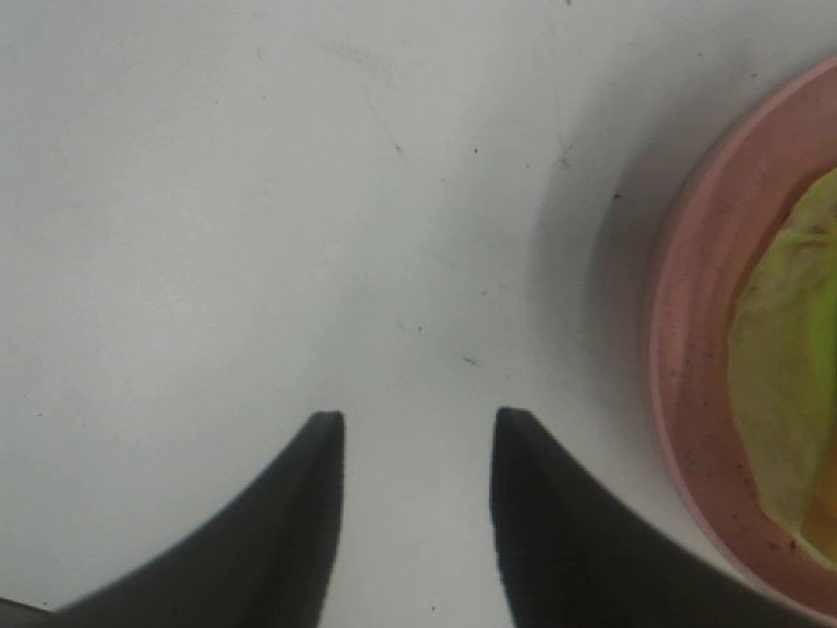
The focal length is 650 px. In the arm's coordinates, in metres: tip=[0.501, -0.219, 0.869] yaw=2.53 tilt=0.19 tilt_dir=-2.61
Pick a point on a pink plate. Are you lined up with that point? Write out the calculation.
Pink plate: pixel (736, 202)
Going straight down, the gripper lands at: (385, 309)
Error right in the image ≈ 0.128 m
Error up in the image ≈ 0.040 m
Image right, in the arm's axes = (cos(yaw), sin(yaw)) = (cos(2.53), sin(2.53)) = (-0.819, 0.574)
Image up, in the arm's axes = (-sin(yaw), cos(yaw)) = (-0.574, -0.819)
Move = error right × image right + error up × image up = 0.128 × (-0.819, 0.574) + 0.040 × (-0.574, -0.819) = (-0.128, 0.041) m
Goal = tip + move = (0.501, -0.219) + (-0.128, 0.041) = (0.373, -0.178) m
Distance to move = √((-0.128)² + 0.041²) = 0.134 m
Lined up (within 0.02 m)? 0.134 ≥ 0.02, so no
